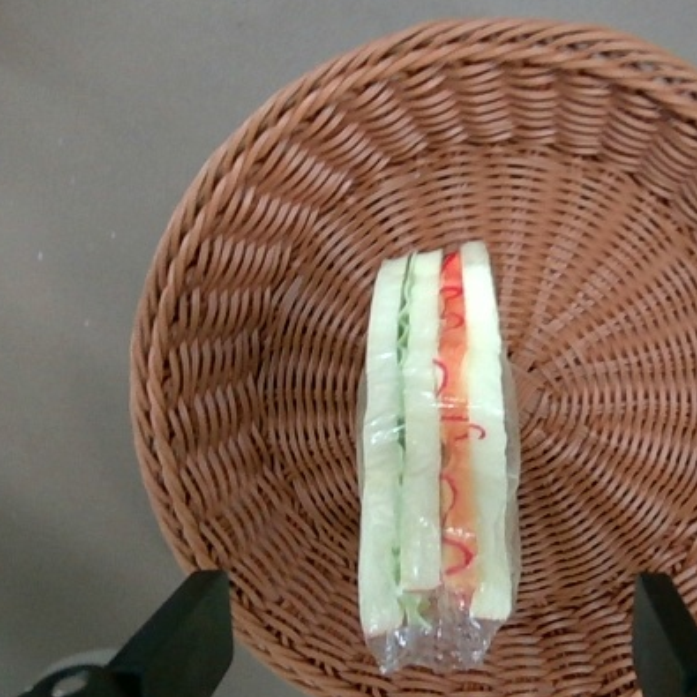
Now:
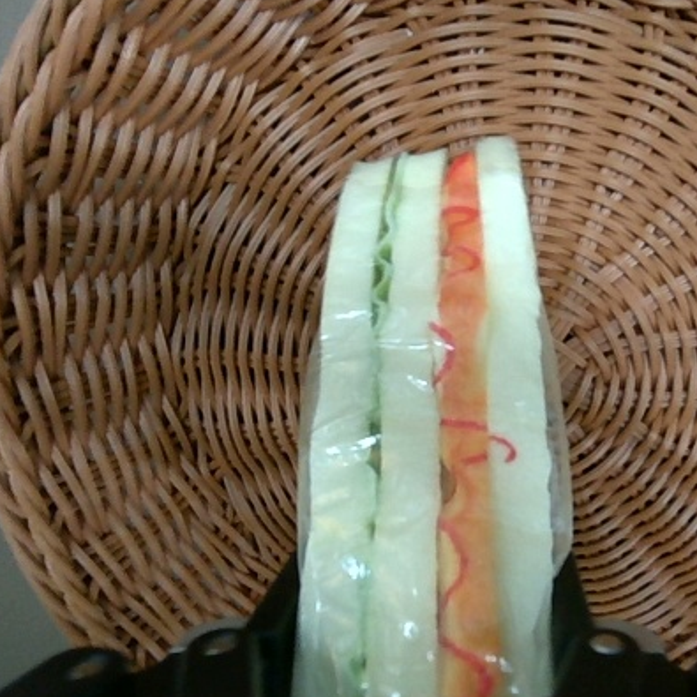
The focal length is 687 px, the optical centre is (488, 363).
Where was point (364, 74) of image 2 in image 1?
[388, 203]
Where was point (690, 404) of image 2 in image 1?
[617, 411]
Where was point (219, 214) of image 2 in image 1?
[292, 295]
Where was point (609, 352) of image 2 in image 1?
[559, 377]
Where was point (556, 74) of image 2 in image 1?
[514, 199]
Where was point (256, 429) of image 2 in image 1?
[318, 443]
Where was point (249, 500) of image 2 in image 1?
[311, 495]
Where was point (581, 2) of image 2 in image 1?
[528, 152]
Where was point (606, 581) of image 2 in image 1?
[568, 542]
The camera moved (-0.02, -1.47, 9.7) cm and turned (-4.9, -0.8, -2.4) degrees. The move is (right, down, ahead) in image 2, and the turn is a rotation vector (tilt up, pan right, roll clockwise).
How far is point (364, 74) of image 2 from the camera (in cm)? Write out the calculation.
In image 1: (388, 203)
Lens distortion: small
Without the rotation = (388, 203) rotated by (4.9, 0.8, 2.4) degrees = (404, 136)
Shift in y = 136 - 74 = 62 px
Pixels from centre = 136 - 363 = -227 px
Depth = (focal length * move down - pixels from centre * move ahead) / shift = (687 * (-1.47) - (-227) * 9.7) / 62 = (-1009.89 - (-2201.9)) / 62 = 1192.01 / 62 = 19.2 cm
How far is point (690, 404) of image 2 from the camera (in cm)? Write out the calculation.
In image 1: (617, 411)
Lens distortion: small
Without the rotation = (617, 411) rotated by (4.9, 0.8, 2.4) degrees = (626, 358)
Shift in x = 626 - 690 = -64 px
Pixels from centre = 626 - 488 = 138 px
Depth = (focal length * move right - pixels from centre * move ahead) / shift = (687 * (-0.02) - 138 * 9.7) / (-64) = (-13.74 - 1338.6) / (-64) = -1352.34 / (-64) = 21.1 cm
